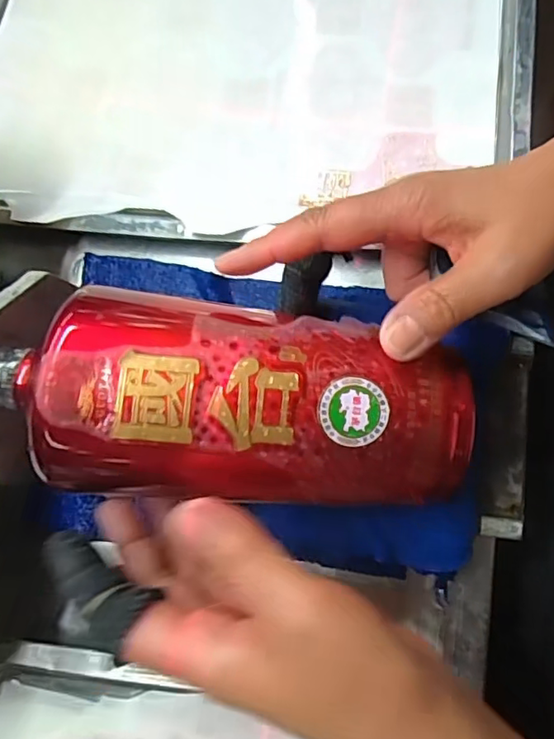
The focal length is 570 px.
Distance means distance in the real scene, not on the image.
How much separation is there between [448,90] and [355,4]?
96 millimetres

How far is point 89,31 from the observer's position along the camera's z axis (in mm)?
414

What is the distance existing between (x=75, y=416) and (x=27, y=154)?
0.260 metres

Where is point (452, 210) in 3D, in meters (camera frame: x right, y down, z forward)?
(0.071, -0.064, 0.214)

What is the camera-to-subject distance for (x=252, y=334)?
0.739ft

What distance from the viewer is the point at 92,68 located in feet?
1.342

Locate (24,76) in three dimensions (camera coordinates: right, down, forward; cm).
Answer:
(-17.2, -20.7, 41.1)

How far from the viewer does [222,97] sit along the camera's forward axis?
384 millimetres

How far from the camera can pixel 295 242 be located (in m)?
0.230

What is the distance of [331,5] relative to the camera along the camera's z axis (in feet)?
1.236

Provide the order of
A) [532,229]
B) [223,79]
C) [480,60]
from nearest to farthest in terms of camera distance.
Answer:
[532,229], [480,60], [223,79]

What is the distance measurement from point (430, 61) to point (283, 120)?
0.105 meters

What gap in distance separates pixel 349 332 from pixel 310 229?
46 mm

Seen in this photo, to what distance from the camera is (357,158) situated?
1.153 ft

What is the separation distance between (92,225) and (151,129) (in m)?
0.083

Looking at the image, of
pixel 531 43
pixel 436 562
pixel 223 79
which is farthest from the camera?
pixel 223 79

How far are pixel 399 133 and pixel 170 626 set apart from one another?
0.298m

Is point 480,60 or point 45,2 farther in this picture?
point 45,2

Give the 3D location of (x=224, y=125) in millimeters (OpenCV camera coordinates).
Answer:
(-33, -164, 374)

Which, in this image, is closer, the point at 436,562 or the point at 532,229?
the point at 532,229

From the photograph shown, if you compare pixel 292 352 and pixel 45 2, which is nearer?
pixel 292 352

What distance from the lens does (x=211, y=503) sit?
0.211 m

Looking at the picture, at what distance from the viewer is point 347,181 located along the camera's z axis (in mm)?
348
